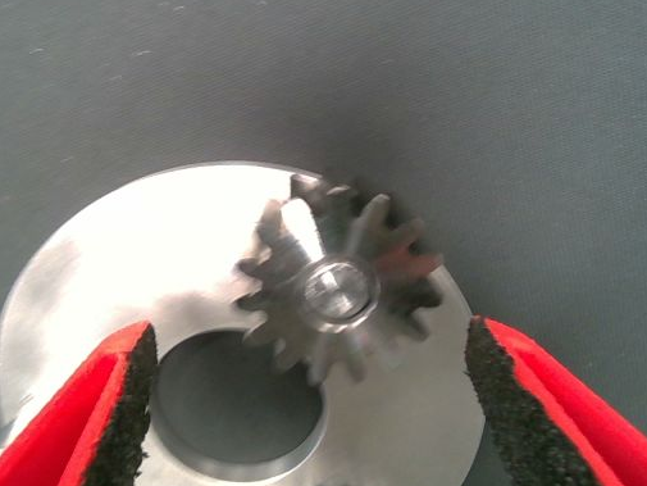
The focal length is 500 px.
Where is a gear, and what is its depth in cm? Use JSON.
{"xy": [343, 275], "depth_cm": 10.4}
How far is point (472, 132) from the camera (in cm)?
12.2
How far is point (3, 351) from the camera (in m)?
0.135
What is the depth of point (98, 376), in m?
0.079
